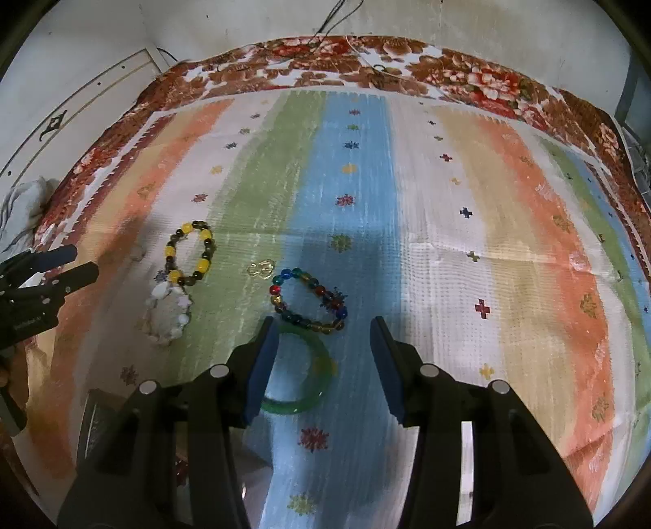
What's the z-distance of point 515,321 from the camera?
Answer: Estimated at 7.4 inches.
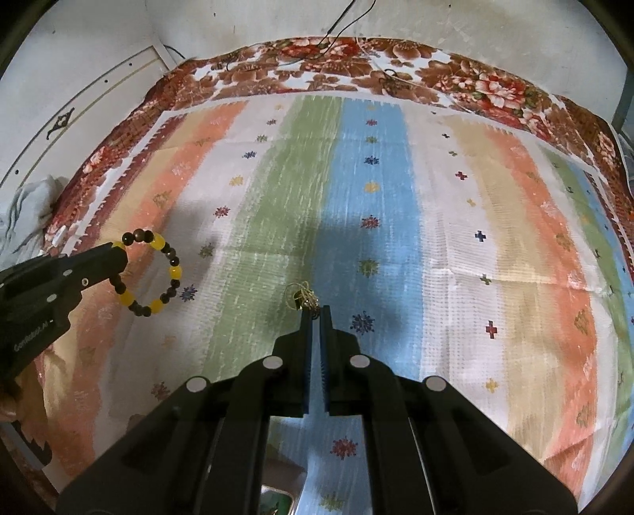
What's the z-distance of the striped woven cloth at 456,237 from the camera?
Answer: Estimated at 10.1 inches.
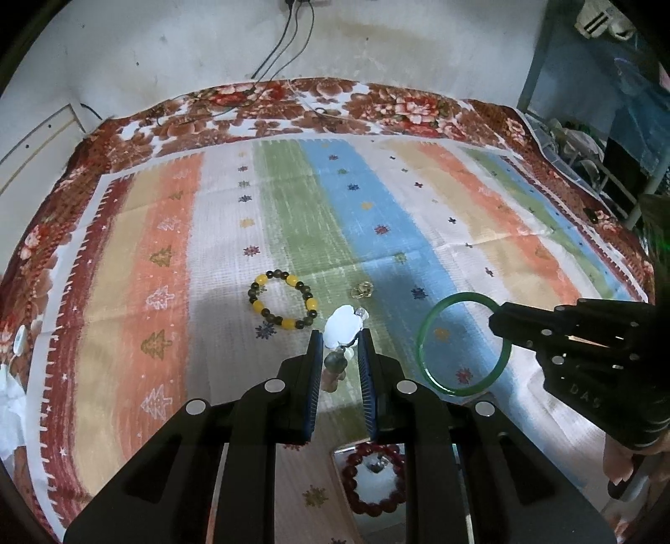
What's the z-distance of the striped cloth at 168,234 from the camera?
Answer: Estimated at 12.9 inches.
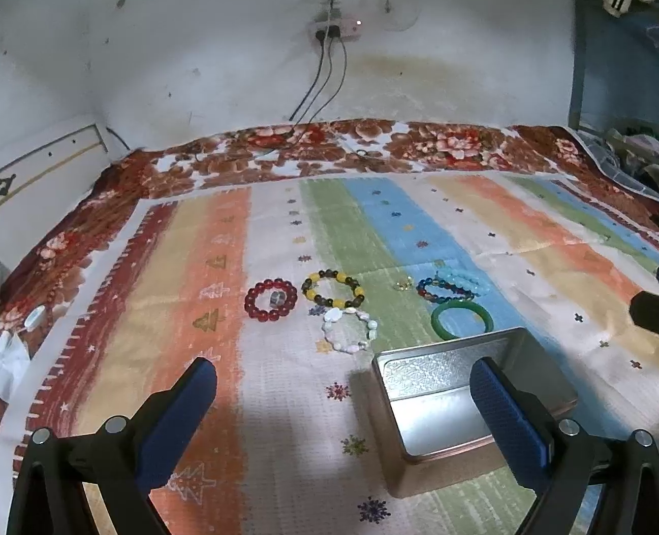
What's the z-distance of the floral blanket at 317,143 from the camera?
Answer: Estimated at 39.7 inches.
